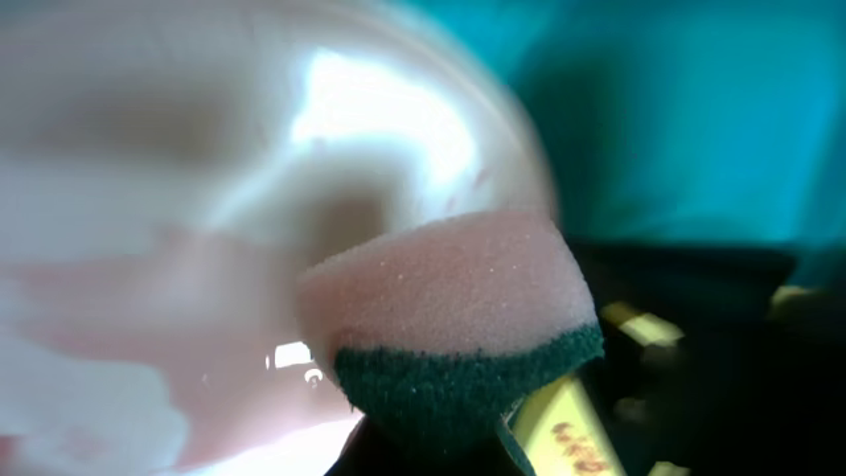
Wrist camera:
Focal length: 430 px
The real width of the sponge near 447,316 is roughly 4.7cm.
